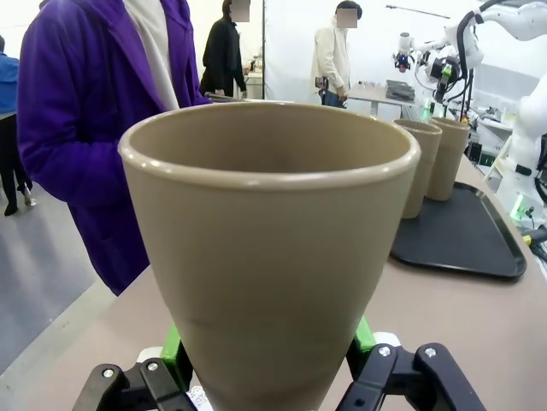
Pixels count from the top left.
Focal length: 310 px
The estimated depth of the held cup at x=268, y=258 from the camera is 5.6 cm.
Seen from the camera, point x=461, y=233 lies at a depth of 46.2 cm.
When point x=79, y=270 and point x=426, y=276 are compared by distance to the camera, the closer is point x=426, y=276.
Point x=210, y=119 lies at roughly 10.0 cm from the camera.
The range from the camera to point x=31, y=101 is 36.8 cm.
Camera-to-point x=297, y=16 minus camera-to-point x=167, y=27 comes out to 234.0 cm.
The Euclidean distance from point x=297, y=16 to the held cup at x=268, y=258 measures 350.5 cm.
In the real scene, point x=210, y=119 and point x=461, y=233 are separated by 50.7 cm, point to point.
